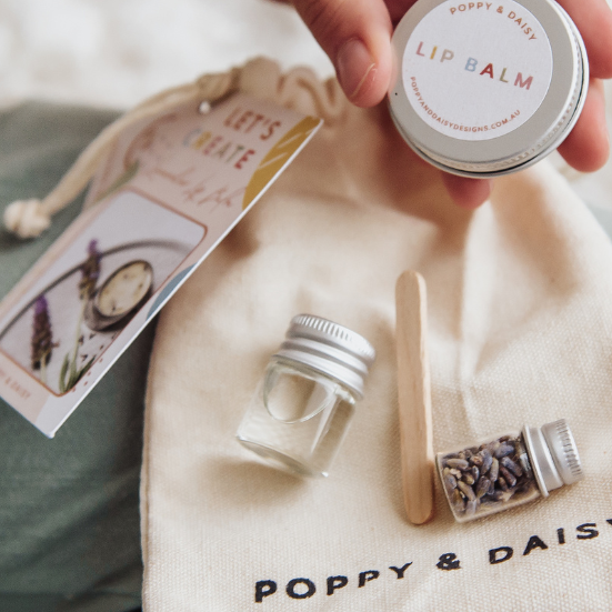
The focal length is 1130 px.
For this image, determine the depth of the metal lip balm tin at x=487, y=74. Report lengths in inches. The metal lip balm tin at x=487, y=74 sits 11.7 inches from the camera.
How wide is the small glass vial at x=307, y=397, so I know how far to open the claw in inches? The estimated width of the small glass vial at x=307, y=397 is 1.0 inches.
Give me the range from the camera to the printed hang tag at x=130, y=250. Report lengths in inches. The printed hang tag at x=130, y=250 sits 12.1 inches from the camera.
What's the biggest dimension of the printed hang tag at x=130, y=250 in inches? In real life, the printed hang tag at x=130, y=250 is about 4.2 inches long.
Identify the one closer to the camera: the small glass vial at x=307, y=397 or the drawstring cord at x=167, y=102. In the depth comparison of the small glass vial at x=307, y=397 and the drawstring cord at x=167, y=102, the closer one is the small glass vial.
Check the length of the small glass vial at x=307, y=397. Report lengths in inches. The longest measurement of the small glass vial at x=307, y=397 is around 1.5 inches.
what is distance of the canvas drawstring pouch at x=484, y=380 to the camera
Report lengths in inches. The distance between the lens and the canvas drawstring pouch at x=484, y=380 is 11.2 inches.
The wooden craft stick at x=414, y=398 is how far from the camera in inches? The distance between the lens and the wooden craft stick at x=414, y=398 is 11.1 inches.
